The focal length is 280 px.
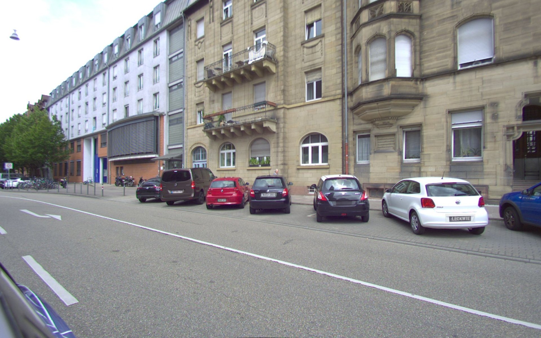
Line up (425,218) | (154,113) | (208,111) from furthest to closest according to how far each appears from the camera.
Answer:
1. (154,113)
2. (208,111)
3. (425,218)

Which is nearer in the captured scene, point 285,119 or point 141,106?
point 285,119

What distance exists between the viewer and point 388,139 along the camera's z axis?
13676 mm

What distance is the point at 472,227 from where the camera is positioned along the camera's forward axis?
6.77 metres

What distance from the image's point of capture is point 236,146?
20.0 meters

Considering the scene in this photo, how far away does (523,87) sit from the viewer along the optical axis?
34.0 ft

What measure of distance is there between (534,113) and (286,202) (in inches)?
458

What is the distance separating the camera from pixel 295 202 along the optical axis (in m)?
14.3

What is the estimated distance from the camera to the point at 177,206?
14661mm

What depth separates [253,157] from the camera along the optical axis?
19233mm

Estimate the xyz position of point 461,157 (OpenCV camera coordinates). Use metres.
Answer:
(8.21, -0.45, 11.83)

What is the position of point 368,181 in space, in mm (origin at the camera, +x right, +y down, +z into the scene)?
(5161, 651, 14115)

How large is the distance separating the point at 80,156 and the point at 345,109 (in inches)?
1788

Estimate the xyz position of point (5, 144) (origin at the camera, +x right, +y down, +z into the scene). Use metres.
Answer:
(-52.15, -4.59, 56.13)

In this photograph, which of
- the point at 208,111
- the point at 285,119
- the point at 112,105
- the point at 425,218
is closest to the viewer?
the point at 425,218

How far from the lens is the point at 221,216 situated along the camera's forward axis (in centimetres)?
1125

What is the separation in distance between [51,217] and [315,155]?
1298 centimetres

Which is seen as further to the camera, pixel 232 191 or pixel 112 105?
pixel 112 105

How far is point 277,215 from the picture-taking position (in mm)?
10947

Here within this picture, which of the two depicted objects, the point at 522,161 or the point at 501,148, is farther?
the point at 522,161

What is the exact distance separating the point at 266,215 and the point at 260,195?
81 cm

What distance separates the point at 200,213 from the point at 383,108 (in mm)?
9454

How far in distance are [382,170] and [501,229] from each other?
6.32 metres
